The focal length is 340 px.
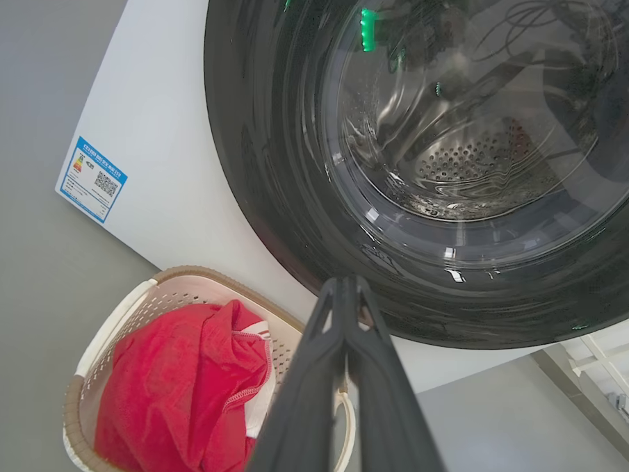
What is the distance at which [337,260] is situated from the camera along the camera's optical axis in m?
0.36

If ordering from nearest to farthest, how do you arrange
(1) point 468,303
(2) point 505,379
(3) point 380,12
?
(3) point 380,12
(1) point 468,303
(2) point 505,379

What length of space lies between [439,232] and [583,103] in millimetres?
182

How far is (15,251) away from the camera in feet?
1.35

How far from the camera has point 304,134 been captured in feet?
1.02

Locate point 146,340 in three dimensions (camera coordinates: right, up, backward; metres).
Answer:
(-0.165, -0.104, -0.360)

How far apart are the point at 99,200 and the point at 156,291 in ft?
0.55

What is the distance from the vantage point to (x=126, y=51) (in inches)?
12.59

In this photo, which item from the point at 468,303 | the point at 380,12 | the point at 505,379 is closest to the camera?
the point at 380,12

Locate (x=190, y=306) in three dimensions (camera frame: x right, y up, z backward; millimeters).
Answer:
(-134, -77, -391)

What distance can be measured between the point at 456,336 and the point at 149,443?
31.2 centimetres

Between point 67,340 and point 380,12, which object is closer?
point 380,12

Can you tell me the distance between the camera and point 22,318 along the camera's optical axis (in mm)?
383

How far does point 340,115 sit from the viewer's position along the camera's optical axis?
32.4 cm

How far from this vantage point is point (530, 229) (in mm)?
337

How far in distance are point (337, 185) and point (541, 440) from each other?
1.19 meters

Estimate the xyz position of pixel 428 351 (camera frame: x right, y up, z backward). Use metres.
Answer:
(0.154, -0.157, -0.453)

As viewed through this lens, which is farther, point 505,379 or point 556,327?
point 505,379

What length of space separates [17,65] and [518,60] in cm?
64.8

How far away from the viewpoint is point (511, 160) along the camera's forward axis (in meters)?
0.32

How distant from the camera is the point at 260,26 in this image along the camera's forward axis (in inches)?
10.00

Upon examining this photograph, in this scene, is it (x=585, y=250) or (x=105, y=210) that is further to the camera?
(x=105, y=210)

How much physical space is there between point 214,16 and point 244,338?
11.91 inches
